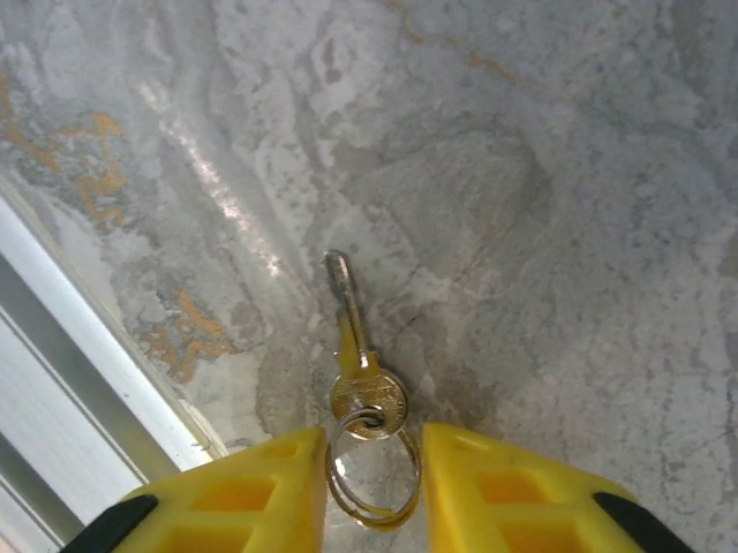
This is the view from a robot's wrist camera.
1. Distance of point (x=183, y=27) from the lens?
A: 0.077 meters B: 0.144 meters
A
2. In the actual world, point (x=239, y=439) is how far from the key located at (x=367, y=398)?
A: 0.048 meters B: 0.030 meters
B
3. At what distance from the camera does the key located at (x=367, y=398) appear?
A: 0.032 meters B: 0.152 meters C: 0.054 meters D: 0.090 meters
D
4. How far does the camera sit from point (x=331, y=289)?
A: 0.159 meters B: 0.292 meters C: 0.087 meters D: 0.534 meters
C
